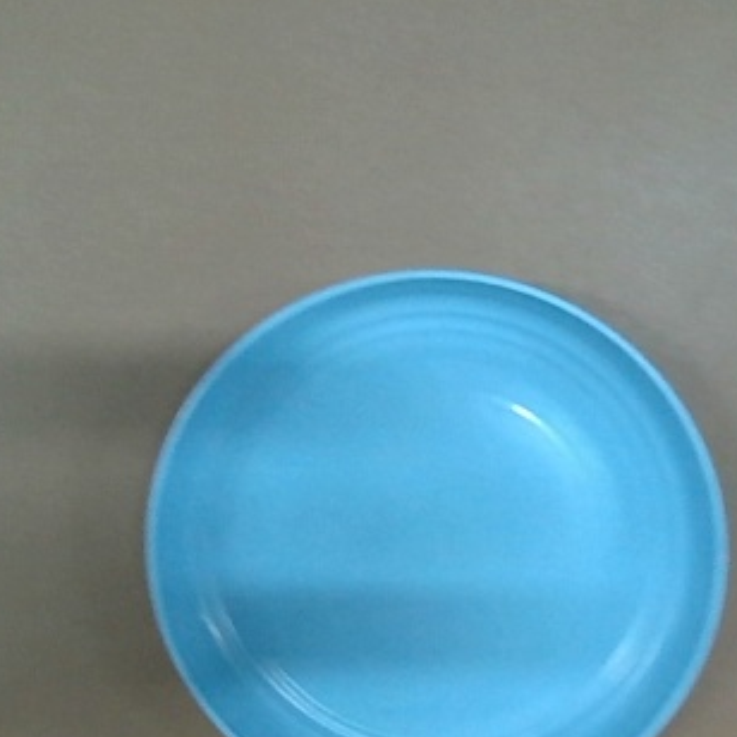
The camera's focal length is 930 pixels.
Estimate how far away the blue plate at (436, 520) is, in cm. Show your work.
Real size ≈ 19.7 cm
Opposite edges: (147, 547), (726, 547)
Size in the image = 726 - 147 = 579 px
Depth = focal length × real size / size in the image = 930 × 19.7 / 579 = 31.6 cm
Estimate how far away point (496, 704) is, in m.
0.343
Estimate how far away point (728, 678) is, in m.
0.350
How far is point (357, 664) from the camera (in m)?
0.340
